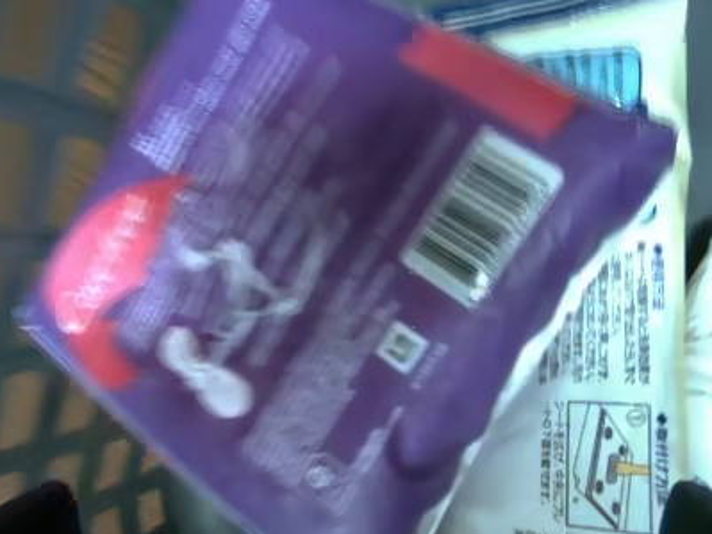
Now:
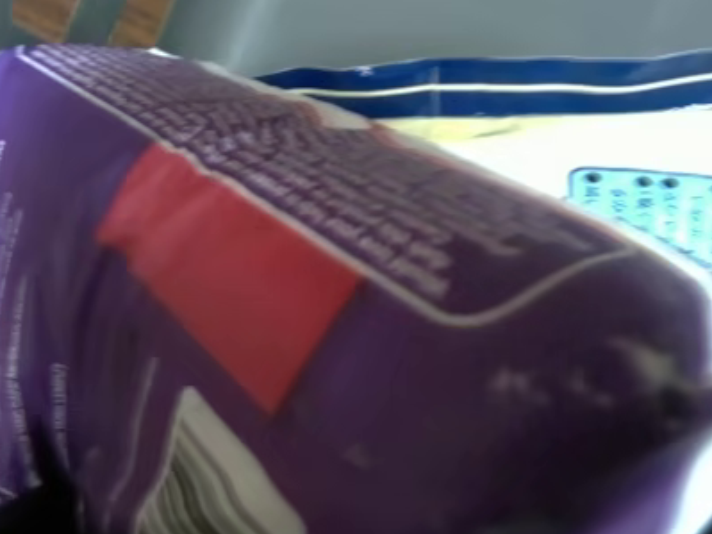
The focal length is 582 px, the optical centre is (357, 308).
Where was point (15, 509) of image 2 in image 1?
on the gripper
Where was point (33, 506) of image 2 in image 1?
on the gripper
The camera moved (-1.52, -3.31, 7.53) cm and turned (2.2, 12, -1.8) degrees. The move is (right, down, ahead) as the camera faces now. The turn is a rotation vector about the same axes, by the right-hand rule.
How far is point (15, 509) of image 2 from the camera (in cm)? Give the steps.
In image 1: it moves with the camera, so can't triangulate
Depth by eye: about 8.0 cm
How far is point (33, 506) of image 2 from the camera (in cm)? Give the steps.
In image 1: it moves with the camera, so can't triangulate
Depth by eye: about 8.3 cm
